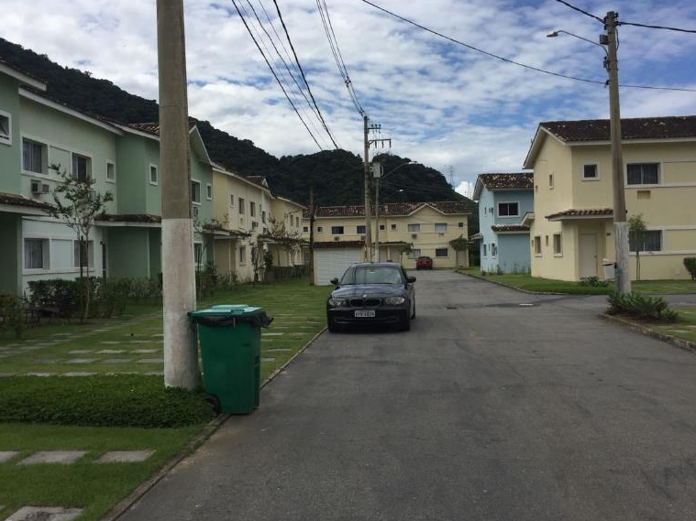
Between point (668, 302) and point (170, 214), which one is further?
point (668, 302)

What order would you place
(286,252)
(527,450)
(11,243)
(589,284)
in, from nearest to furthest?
(527,450) → (11,243) → (589,284) → (286,252)

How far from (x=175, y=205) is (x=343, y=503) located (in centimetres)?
366

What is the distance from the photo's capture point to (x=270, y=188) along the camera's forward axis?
51.8m

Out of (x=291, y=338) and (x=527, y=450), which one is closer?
(x=527, y=450)

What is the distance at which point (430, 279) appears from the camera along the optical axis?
42.1 m

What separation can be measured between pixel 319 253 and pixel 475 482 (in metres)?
32.2

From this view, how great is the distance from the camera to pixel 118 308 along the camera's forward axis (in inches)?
719

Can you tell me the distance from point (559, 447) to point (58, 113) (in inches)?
785

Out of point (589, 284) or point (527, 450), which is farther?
point (589, 284)

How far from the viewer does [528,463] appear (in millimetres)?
5089

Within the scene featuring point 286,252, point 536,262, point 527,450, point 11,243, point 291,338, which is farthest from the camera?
point 286,252

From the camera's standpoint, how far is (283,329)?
14.6 m

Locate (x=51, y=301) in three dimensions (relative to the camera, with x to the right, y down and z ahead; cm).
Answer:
(-757, 105, 1700)

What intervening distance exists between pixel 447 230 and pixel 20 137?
5722 centimetres

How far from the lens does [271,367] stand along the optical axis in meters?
9.59

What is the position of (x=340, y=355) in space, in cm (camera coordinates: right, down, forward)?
(-12, 155, 1079)

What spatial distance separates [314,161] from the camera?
64.6m

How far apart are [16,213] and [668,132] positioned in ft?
87.4

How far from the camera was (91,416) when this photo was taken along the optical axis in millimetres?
6384

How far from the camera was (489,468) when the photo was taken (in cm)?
500

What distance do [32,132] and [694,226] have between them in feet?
88.2

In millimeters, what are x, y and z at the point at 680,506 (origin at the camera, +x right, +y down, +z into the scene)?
(2099, 1554, 4199)
